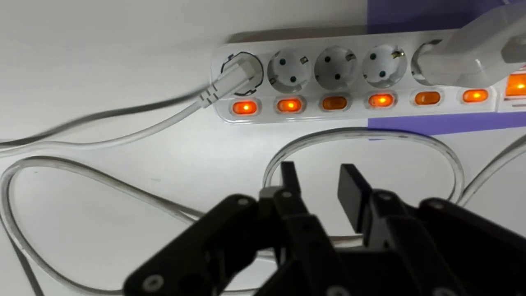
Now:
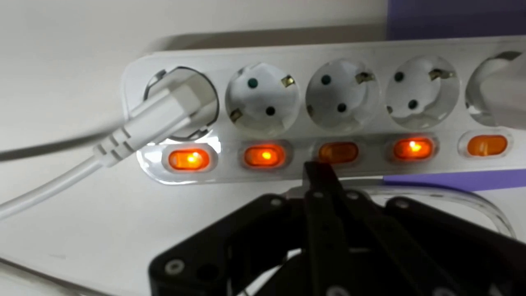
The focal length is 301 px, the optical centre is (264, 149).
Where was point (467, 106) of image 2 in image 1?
[413, 73]
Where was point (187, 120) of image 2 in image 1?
[248, 81]
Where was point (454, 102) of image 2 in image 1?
[404, 71]
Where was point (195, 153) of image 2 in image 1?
[248, 104]
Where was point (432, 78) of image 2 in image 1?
[394, 57]
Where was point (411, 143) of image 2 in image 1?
[379, 97]
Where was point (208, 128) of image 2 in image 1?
[256, 88]
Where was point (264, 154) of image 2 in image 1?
[289, 104]
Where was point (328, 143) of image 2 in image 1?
[328, 97]
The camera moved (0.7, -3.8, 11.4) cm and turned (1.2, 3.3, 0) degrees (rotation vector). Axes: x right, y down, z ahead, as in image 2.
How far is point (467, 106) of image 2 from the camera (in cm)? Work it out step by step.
In image 1: (413, 73)
Lens distortion: small
Without the rotation = (413, 73) rotated by (-1.2, -3.3, 0) degrees = (391, 82)
Disparity in x = 391 - 467 = -76 px
Pixels from centre = 391 - 264 = 127 px
Depth = (focal length × move right - pixels from centre × move ahead) / disparity = (301 × 0.7 - 127 × 11.4) / (-76) = (210.7 - 1447.8) / (-76) = -1237.1 / (-76) = 16.3 cm
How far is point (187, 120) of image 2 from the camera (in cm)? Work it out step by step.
In image 1: (248, 81)
Lens distortion: small
Without the rotation = (248, 81) rotated by (-1.2, -3.3, 0) degrees = (231, 87)
Disparity in x = 231 - 187 = 44 px
Pixels from centre = 231 - 264 = -33 px
Depth = (focal length × move right - pixels from centre × move ahead) / disparity = (301 × 0.7 - (-33) × 11.4) / 44 = (210.7 - (-376.2)) / 44 = 586.9 / 44 = 13.3 cm
